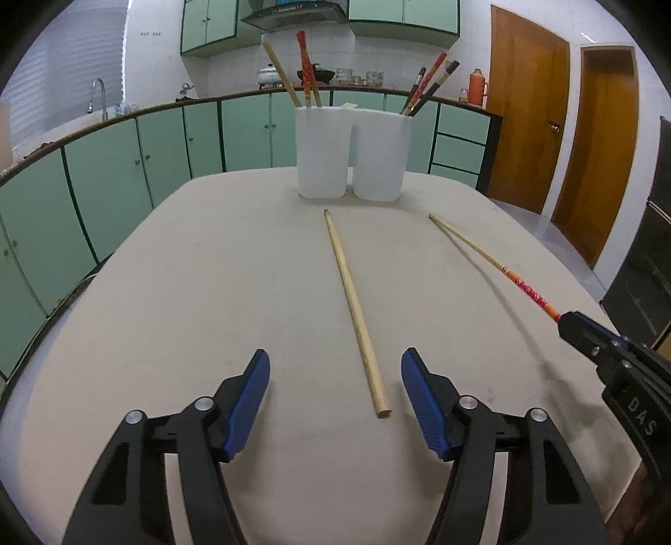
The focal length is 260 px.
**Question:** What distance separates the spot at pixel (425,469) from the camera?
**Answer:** I'd estimate 94 mm.

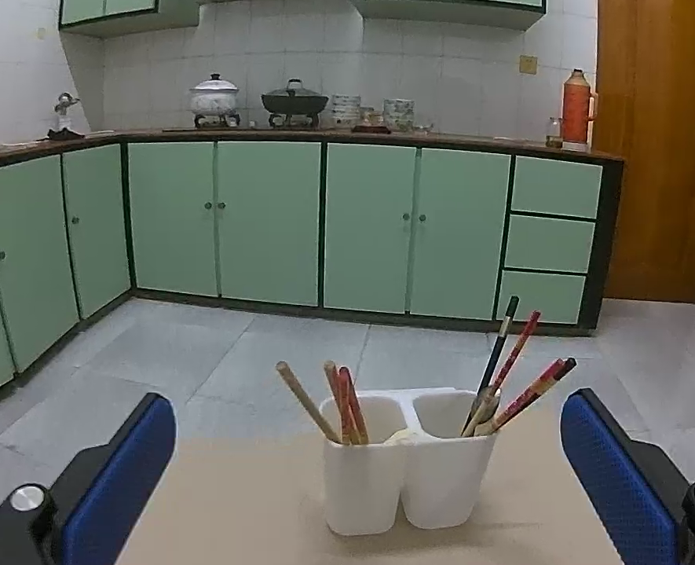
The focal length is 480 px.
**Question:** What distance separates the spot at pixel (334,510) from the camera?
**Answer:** I'd estimate 403 mm.

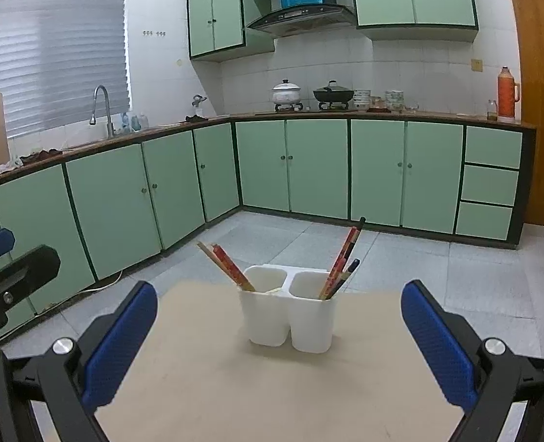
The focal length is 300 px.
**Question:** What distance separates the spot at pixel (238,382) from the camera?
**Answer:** I'd estimate 409 mm.

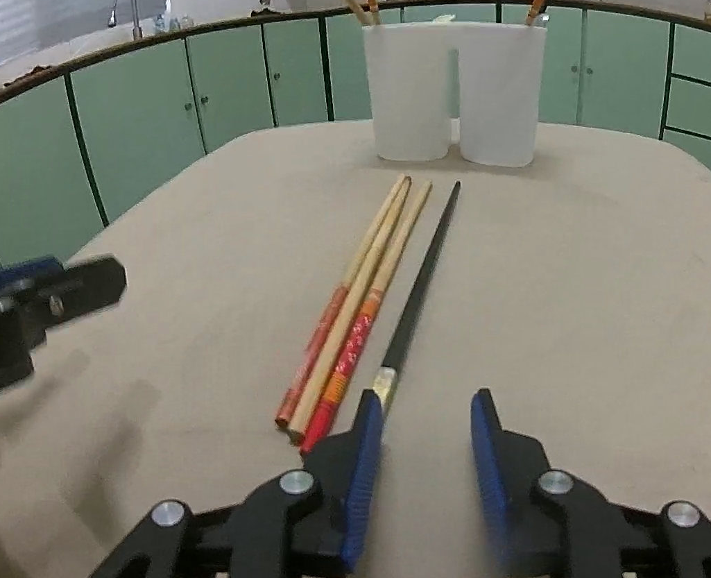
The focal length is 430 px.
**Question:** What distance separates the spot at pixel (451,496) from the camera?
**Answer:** I'd estimate 113 mm.

